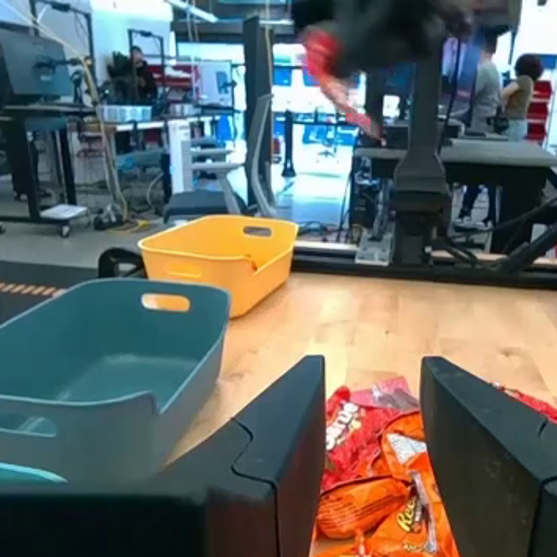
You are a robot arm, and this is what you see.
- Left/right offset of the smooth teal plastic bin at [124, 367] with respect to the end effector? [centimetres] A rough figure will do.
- left: 21 cm
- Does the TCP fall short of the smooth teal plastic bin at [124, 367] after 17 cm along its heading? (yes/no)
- yes
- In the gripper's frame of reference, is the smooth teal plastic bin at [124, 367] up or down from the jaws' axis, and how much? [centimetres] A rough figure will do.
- down: 17 cm
